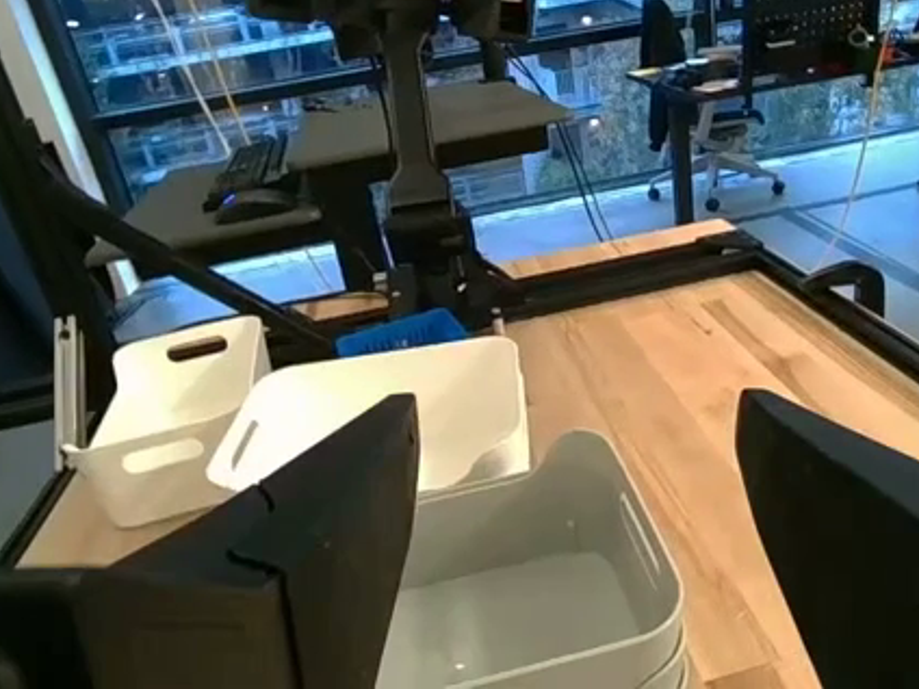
The forward offset of the white basket at pixel (540, 592) from the gripper's fingertips along the gripper's axis is 0.209 m.
The TCP, moving up or down in the tool frame to center on the white basket at pixel (540, 592), needs to go 0.231 m down.
